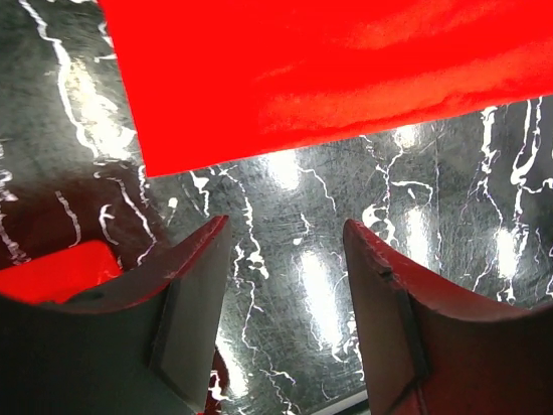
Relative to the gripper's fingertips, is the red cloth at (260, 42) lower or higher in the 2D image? higher
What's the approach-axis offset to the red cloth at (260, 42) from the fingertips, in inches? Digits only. 4
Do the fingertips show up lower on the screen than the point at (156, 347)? no
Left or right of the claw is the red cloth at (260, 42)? left
